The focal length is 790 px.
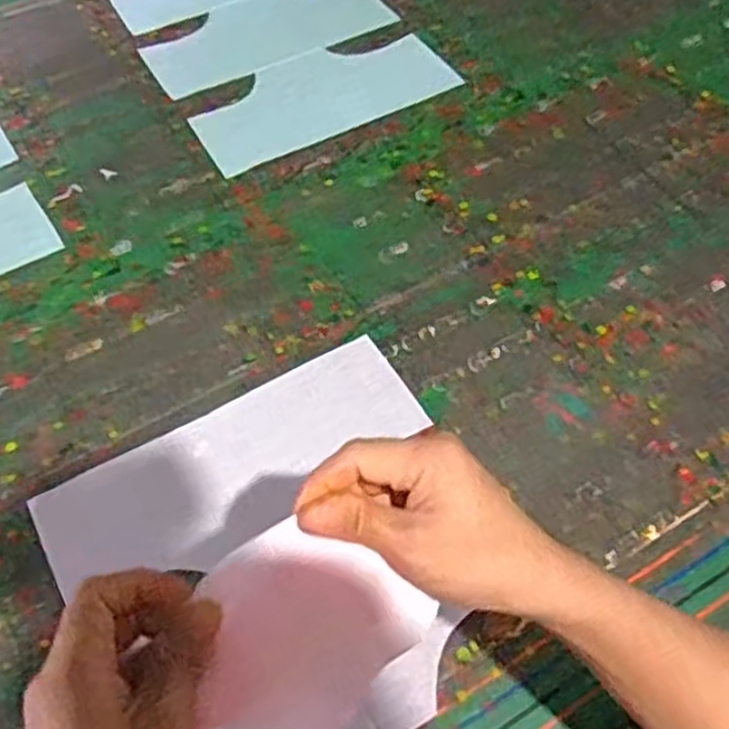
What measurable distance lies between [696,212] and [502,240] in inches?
7.99

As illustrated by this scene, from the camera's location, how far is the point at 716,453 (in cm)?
64.1

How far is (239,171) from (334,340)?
25.7 cm

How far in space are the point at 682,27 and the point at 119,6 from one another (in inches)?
28.19

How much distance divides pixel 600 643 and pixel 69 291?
1.955ft

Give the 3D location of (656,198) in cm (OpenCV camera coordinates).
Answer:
(30.3, -17.2, 80.5)

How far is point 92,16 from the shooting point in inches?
40.50

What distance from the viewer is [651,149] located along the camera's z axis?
0.85 metres

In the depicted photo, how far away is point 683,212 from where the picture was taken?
79.2 centimetres

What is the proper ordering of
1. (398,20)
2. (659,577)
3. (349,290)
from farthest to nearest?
(398,20) > (349,290) > (659,577)

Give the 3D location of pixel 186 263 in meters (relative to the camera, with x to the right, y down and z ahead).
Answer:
(-0.175, -0.100, 0.778)

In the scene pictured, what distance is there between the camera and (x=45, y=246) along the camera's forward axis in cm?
79.8

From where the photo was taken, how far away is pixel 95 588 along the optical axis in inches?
13.07

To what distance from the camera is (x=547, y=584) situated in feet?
1.20

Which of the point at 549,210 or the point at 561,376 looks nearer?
the point at 561,376

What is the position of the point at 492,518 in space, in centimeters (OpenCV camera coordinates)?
(6.0, 7.1, 36.3)

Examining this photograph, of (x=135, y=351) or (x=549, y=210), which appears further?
(x=549, y=210)

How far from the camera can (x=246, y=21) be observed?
1.03m

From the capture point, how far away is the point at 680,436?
65.0cm

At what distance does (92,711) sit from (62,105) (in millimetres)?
806

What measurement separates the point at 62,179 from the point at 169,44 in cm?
26.6

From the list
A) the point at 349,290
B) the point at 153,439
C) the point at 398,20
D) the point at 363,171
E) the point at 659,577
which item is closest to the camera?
the point at 659,577

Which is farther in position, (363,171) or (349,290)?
(363,171)
